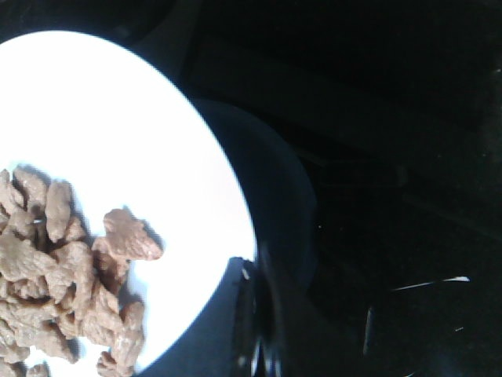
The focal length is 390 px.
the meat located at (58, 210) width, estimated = 11 mm
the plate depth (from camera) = 153 mm
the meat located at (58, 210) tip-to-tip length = 27 mm
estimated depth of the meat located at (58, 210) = 173 mm
